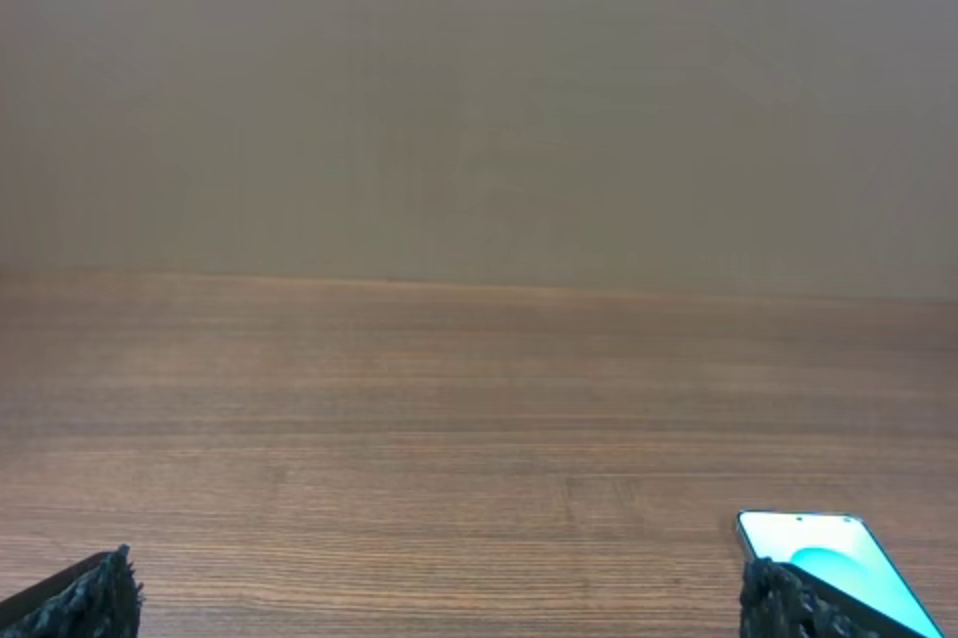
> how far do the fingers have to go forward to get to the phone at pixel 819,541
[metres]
0.192 m
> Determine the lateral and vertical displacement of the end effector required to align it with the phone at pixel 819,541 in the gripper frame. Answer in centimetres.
19.2 cm right and 16.1 cm down
